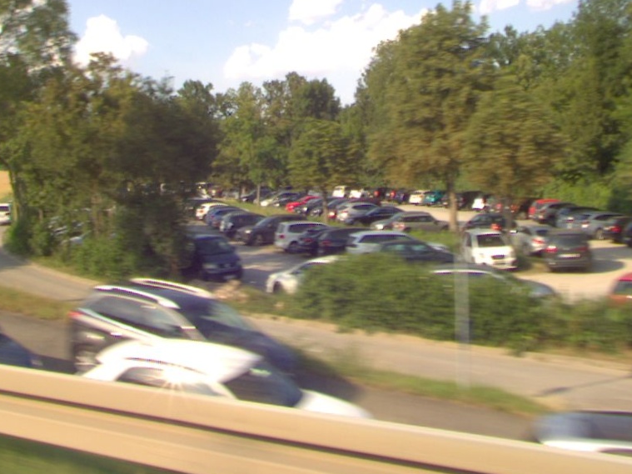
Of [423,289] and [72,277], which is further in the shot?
[72,277]

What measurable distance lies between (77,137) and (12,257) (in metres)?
12.4

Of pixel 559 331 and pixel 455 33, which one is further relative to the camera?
pixel 455 33

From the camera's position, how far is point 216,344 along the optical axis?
11715mm

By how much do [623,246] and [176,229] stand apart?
24721 mm

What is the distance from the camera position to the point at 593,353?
19.8 metres

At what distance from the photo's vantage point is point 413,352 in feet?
68.1

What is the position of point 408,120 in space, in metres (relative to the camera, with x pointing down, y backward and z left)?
(-5.88, -42.88, -4.76)

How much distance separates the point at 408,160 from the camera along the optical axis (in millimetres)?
43027

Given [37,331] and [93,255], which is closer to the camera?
[37,331]

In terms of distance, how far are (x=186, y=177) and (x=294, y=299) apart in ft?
27.2

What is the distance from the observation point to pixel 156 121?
3096 cm

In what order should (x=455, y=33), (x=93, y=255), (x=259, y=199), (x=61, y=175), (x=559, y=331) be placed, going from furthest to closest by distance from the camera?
(x=259, y=199)
(x=455, y=33)
(x=61, y=175)
(x=93, y=255)
(x=559, y=331)

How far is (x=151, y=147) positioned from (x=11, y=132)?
19979mm

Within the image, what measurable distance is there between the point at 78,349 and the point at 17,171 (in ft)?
120

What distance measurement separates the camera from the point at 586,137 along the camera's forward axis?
186 ft

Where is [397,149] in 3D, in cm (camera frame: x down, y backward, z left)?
(-454, -4424, -432)

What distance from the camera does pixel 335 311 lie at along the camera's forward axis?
2416cm

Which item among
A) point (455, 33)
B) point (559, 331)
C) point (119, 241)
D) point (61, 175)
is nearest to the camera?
point (559, 331)

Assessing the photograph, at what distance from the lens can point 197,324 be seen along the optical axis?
15.1 meters

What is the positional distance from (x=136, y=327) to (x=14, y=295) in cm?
798

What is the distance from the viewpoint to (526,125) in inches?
1350

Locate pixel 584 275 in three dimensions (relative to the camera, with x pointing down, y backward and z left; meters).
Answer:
(1.45, -33.88, -10.70)
